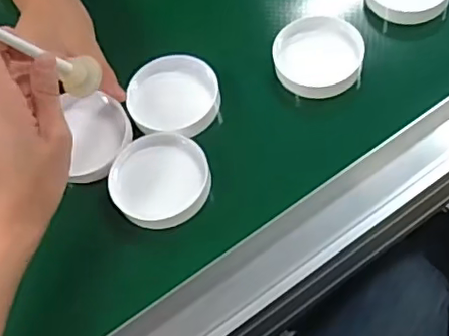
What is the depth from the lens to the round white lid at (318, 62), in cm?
53.2
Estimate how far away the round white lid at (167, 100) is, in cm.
50.7
